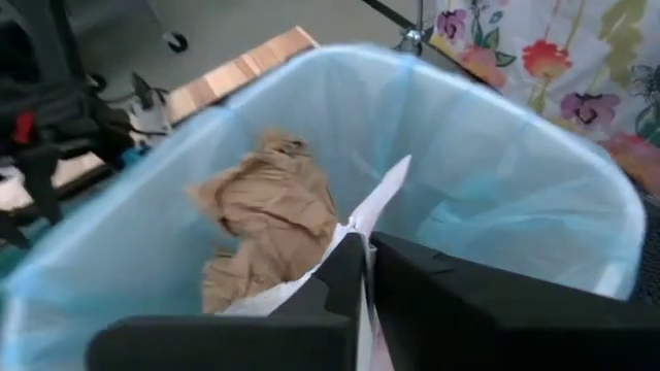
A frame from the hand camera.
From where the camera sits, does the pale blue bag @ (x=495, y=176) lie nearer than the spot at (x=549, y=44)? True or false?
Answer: true
